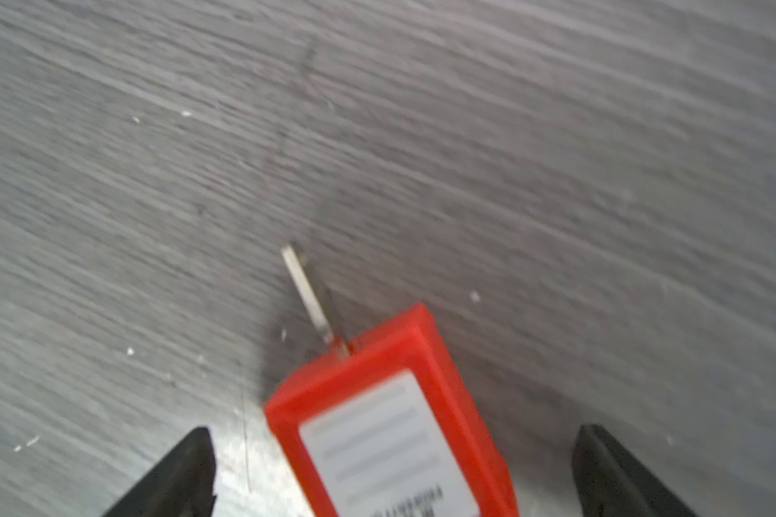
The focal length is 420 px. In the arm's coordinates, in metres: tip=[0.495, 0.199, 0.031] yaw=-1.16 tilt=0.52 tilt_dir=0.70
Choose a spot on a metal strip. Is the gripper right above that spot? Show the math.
Metal strip: at (308, 292)
Going straight down, the gripper lands at: (393, 448)
Error right in the image ≈ -0.024 m
Error up in the image ≈ 0.030 m
Image right, in the arm's axes = (cos(yaw), sin(yaw)) = (cos(-1.16), sin(-1.16)) = (0.399, -0.917)
Image up, in the arm's axes = (-sin(yaw), cos(yaw)) = (0.917, 0.399)
Move = error right × image right + error up × image up = -0.024 × (0.399, -0.917) + 0.030 × (0.917, 0.399) = (0.018, 0.034) m
New position = tip + move = (0.495, 0.199) + (0.018, 0.034) = (0.513, 0.233) m
Length of the move = √(0.018² + 0.034²) = 0.038 m
Lined up (within 0.02 m)? 0.038 ≥ 0.02, so no
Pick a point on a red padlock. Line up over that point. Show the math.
Red padlock: at (383, 413)
Going straight down, the gripper lands at: (393, 448)
Error right in the image ≈ -0.001 m
Error up in the image ≈ 0.011 m
Image right, in the arm's axes = (cos(yaw), sin(yaw)) = (cos(-1.16), sin(-1.16)) = (0.399, -0.917)
Image up, in the arm's axes = (-sin(yaw), cos(yaw)) = (0.917, 0.399)
Move = error right × image right + error up × image up = -0.001 × (0.399, -0.917) + 0.011 × (0.917, 0.399) = (0.010, 0.005) m
New position = tip + move = (0.495, 0.199) + (0.010, 0.005) = (0.505, 0.204) m
Length of the move = √(0.010² + 0.005²) = 0.011 m
Lined up to begin with (within 0.02 m)? 0.011 < 0.02, so yes
